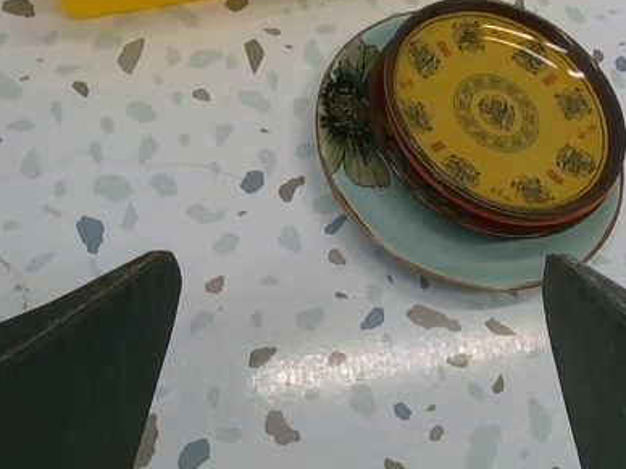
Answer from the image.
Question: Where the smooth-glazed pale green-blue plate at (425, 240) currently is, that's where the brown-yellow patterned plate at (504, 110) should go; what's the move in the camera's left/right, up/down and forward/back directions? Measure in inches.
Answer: 1.9 in left, 2.9 in down, 1.0 in back

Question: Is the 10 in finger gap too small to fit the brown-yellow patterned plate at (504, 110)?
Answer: No

